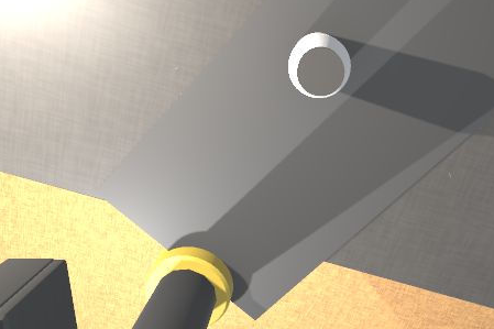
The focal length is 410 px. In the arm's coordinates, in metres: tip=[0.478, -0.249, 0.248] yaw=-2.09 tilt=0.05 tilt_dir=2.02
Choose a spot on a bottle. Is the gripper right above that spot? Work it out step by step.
Bottle: pixel (319, 65)
Spot straight below the gripper: (307, 85)
Offset right in the picture ≈ 0.008 m
Offset up in the picture ≈ 0.029 m
Picture right, in the arm's axes = (cos(yaw), sin(yaw)) = (cos(-2.09), sin(-2.09)) = (-0.496, -0.868)
Picture up, in the arm's axes = (-sin(yaw), cos(yaw)) = (0.868, -0.496)
Move = offset right · picture right + offset up · picture up = 0.008 · (-0.496, -0.868) + 0.029 · (0.868, -0.496) = (0.021, -0.021) m
New position = tip + move = (0.478, -0.249) + (0.021, -0.021) = (0.499, -0.270) m
Length of the move = √(0.021² + (-0.021)²) = 0.030 m
Lined up (within 0.02 m)? 0.030 ≥ 0.02, so no
